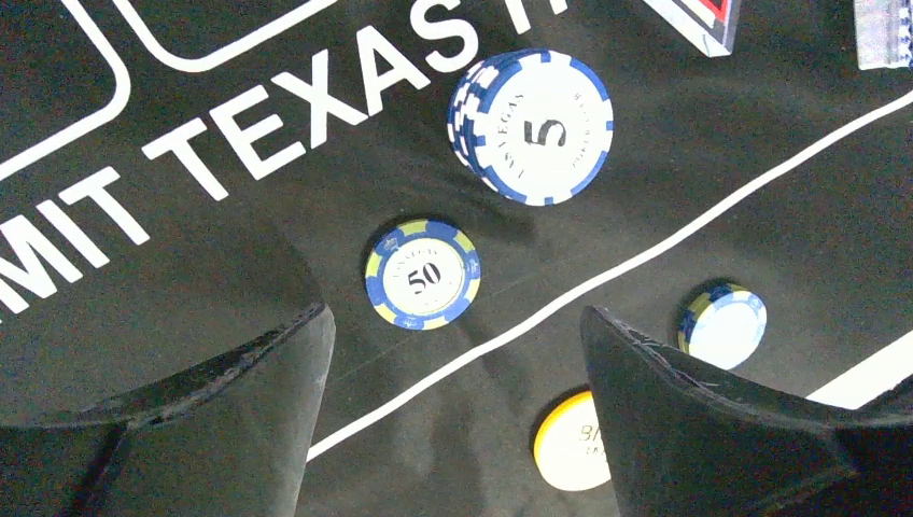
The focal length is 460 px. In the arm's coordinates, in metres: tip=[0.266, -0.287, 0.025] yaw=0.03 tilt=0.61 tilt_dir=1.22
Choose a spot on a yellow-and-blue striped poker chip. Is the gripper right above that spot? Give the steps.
Yellow-and-blue striped poker chip: at (423, 269)
Where the gripper would land: (441, 296)
Offset right in the picture ≈ -0.006 m
Offset up in the picture ≈ 0.010 m
Picture right, in the arm's axes = (cos(yaw), sin(yaw)) = (cos(0.03), sin(0.03)) = (1.000, 0.030)
Picture up, in the arm's axes = (-sin(yaw), cos(yaw)) = (-0.030, 1.000)
Move = offset right × picture right + offset up × picture up = -0.006 × (1.000, 0.030) + 0.010 × (-0.030, 1.000) = (-0.006, 0.010) m
Target = tip + move = (0.266, -0.287) + (-0.006, 0.010) = (0.260, -0.277) m
Distance to move = √((-0.006)² + 0.010²) = 0.012 m
Lined up (within 0.02 m)? 0.012 < 0.02, so yes
